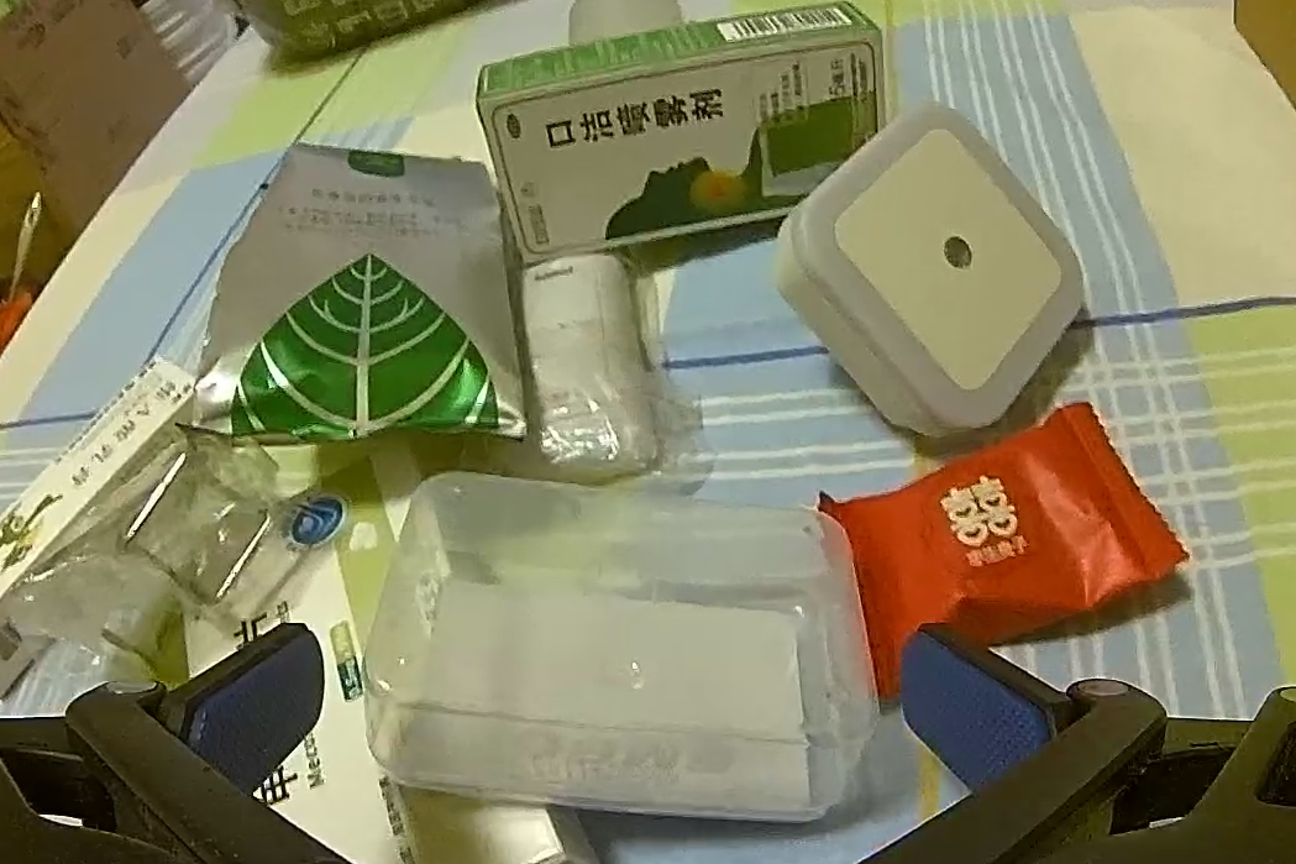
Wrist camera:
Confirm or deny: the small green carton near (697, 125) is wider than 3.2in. No.
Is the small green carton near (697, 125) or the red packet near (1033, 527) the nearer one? Looks like the red packet.
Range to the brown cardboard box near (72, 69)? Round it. 1.02m from the camera.
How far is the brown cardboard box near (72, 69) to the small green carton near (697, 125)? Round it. Straight line: 1.12m.
